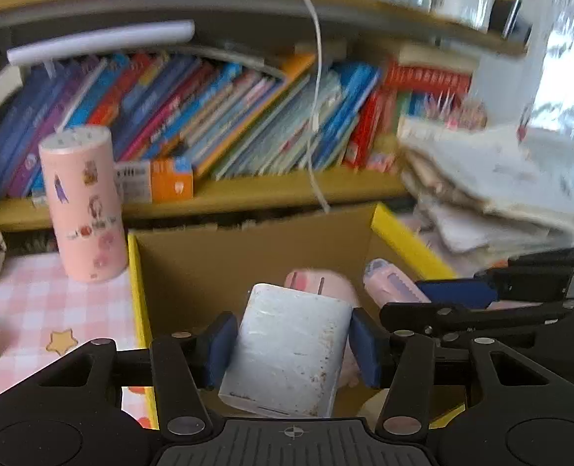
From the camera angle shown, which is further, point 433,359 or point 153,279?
point 153,279

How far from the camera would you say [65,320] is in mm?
337

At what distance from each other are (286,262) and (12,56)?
37.4 centimetres

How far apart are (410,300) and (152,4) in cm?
48.8

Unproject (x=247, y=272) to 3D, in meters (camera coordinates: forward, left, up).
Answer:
(0.340, 0.036, -0.037)

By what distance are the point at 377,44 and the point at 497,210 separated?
1.201 feet

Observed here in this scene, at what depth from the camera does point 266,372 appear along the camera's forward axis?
127 millimetres

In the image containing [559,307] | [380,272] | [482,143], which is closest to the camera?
[559,307]

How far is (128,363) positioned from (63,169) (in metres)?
0.300

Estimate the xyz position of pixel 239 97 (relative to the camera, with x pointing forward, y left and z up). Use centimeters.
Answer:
(50.3, 6.9, 19.5)

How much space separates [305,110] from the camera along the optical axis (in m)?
0.548

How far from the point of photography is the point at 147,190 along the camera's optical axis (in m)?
0.467

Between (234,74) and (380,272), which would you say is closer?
(380,272)

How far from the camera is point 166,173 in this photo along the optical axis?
473 millimetres

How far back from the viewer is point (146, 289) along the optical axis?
0.307 metres

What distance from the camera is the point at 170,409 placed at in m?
0.065

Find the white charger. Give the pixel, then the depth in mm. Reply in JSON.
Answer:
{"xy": [287, 357], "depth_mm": 130}

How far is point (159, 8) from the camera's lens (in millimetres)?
429
